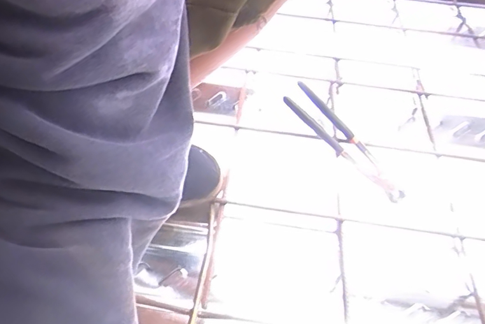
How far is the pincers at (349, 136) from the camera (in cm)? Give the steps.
Endpoints: (297, 84), (404, 193)
Actual size ≈ 22.1 cm
Size in the image = √((404 - 297)² + (193 - 84)²) = 153 px
Focal length ≈ 430 px
Depth = focal length · actual size / size in the image = 430 · 22.1 / 153 = 62.1 cm
